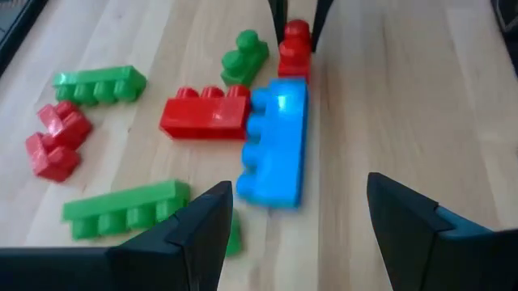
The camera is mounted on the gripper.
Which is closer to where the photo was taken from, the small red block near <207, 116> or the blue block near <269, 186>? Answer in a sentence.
Of the small red block near <207, 116> and the blue block near <269, 186>, the camera is closer to the blue block.
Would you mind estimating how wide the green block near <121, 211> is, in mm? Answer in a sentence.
A gripper closing on the green block near <121, 211> needs an opening of about 40 mm.
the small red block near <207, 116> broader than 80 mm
no
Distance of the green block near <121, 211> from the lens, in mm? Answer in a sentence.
The green block near <121, 211> has a depth from the camera of 259 mm.
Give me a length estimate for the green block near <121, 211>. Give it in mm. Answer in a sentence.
Physically, the green block near <121, 211> is about 122 mm in length.
